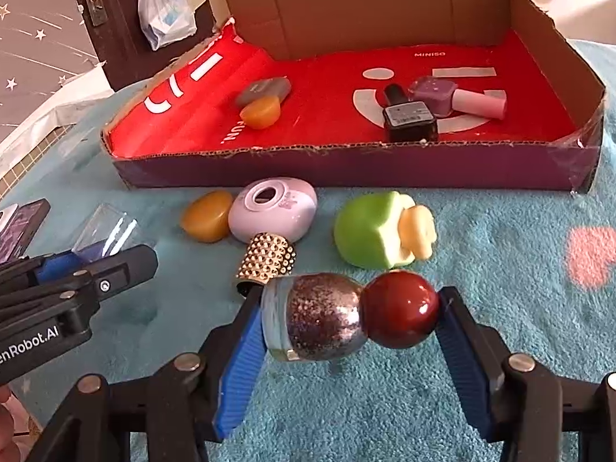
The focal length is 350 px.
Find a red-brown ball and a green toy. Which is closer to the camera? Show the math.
Red-brown ball: at (398, 305), depth: about 10.3 cm
Green toy: at (381, 230), depth: about 15.7 cm
Comparison: 10.3 < 15.7
Closer to the camera: red-brown ball
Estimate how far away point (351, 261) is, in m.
0.17
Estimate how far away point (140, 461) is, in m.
0.11
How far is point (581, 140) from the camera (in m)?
0.15
